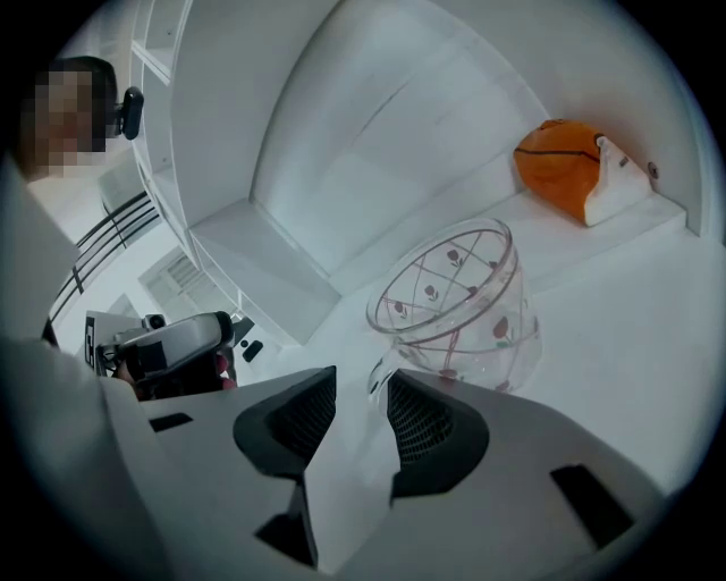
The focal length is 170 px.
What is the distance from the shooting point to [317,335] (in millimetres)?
482

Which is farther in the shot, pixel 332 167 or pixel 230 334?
pixel 332 167

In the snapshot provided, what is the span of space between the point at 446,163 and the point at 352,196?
212 mm

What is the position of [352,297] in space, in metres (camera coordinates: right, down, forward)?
(-0.035, 0.032, 0.512)

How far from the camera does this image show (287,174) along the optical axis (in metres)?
0.398

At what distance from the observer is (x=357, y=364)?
0.245 m

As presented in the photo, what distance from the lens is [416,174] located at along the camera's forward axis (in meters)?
0.276

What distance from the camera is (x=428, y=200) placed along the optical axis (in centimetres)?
29.5

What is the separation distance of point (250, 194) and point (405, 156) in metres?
0.540

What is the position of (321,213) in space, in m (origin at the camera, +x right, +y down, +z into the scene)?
(-0.115, -0.201, 0.440)

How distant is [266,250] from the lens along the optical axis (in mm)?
498

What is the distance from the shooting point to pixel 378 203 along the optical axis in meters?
0.351

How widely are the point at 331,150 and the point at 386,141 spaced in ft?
0.413

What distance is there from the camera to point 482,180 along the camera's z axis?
0.221 meters

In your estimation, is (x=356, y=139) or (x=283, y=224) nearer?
(x=356, y=139)

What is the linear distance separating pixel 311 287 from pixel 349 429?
1.510ft

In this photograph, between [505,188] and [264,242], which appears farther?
[264,242]
